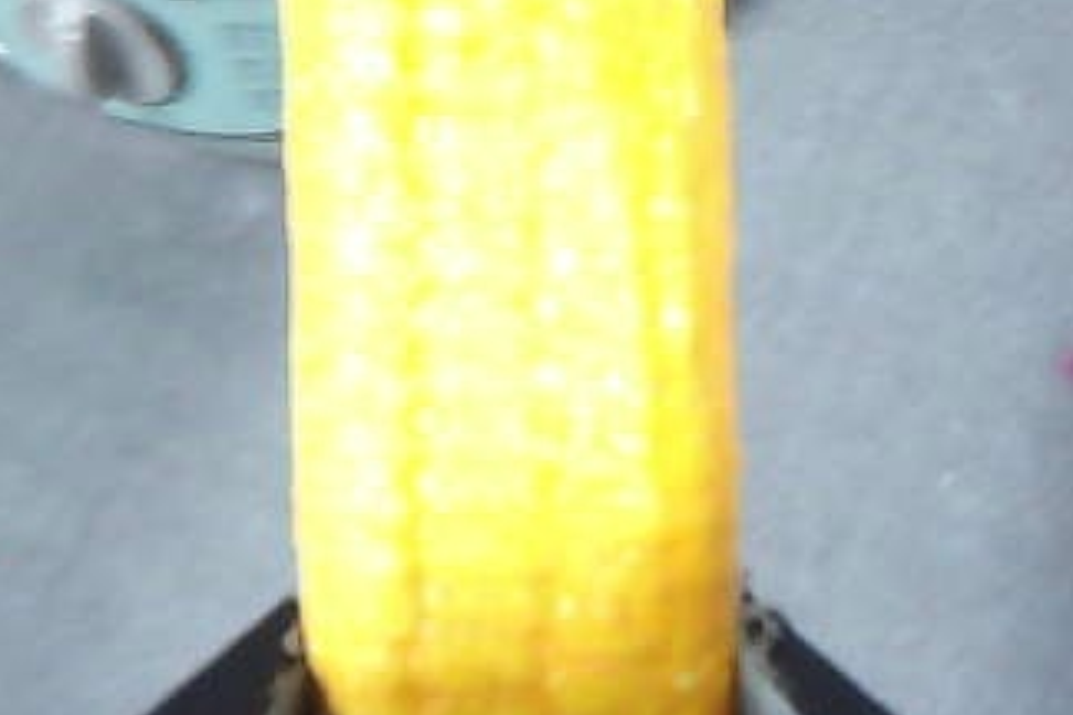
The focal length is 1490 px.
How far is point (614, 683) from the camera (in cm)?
10.7
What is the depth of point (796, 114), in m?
0.418
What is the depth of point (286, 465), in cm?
39.6
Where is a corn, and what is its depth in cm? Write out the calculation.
Position in the image: (508, 220)
Opposite edges: (288, 346), (732, 343)
Size in the image = √((732 - 288)² + (346 - 343)²) = 444 px
True size ≈ 3.2 cm
Depth = focal length · true size / size in the image = 1490 · 3.2 / 444 = 10.7 cm
